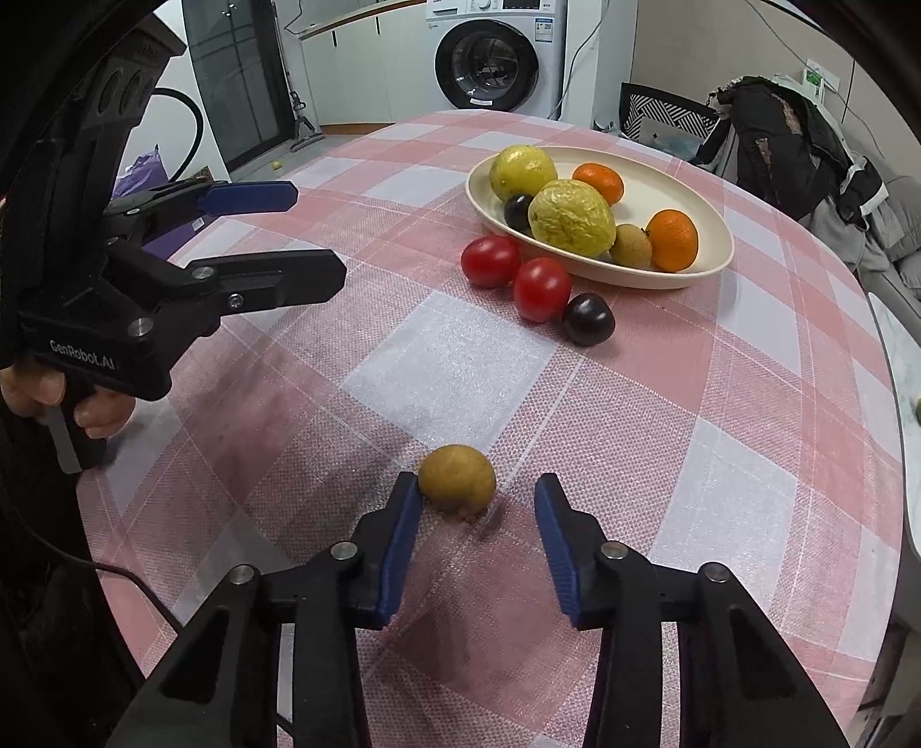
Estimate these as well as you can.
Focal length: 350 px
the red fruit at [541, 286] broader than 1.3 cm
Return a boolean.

true

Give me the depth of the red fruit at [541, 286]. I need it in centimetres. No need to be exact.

15

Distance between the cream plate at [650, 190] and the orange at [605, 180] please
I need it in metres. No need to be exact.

0.07

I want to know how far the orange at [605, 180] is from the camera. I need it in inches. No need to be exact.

8

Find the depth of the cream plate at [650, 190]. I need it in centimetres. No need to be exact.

24

